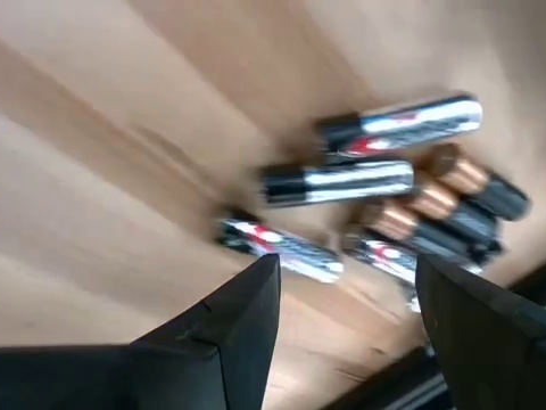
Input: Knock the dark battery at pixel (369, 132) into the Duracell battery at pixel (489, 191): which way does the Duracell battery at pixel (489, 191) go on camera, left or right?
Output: right
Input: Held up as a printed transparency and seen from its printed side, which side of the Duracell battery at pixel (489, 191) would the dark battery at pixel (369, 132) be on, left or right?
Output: left
